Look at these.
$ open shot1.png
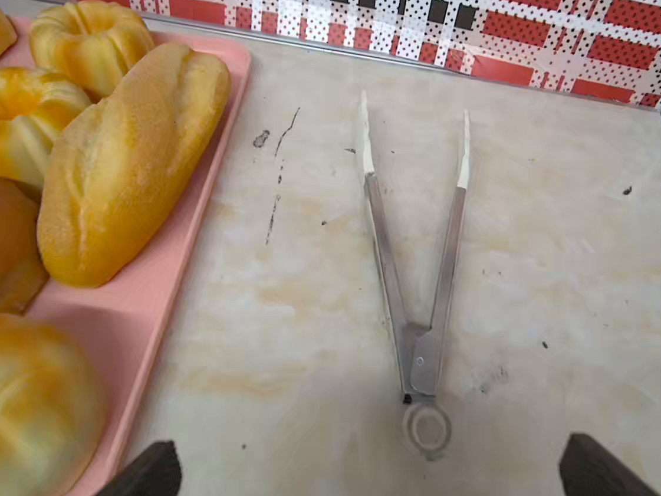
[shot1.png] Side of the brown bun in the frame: left.
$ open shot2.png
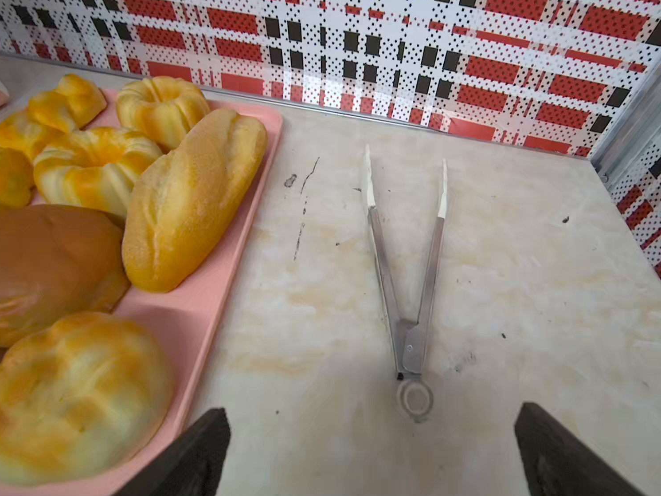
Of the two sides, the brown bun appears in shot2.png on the left.
